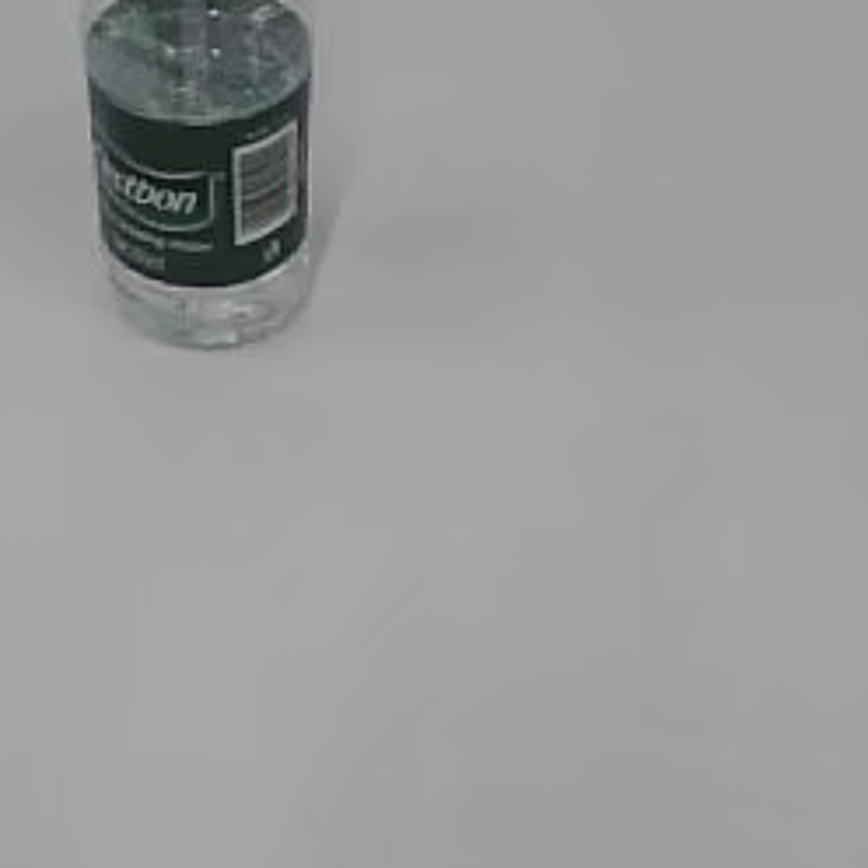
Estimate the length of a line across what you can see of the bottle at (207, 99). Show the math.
Physical size ≈ 5.5 cm
Edges: (92, 99), (309, 99)
Size in the image = 309 - 92 = 217 px
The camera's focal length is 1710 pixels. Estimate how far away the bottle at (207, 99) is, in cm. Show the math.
Distance = focal length × physical size / size in the image = 1710 × 5.5 / 217 = 43.3 cm
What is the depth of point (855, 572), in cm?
45.7
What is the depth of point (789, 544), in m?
0.46
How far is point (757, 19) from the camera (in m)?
0.62
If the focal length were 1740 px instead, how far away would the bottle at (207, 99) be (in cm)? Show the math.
Distance = focal length × physical size / size in the image = 1740 × 5.5 / 217 = 44.1 cm
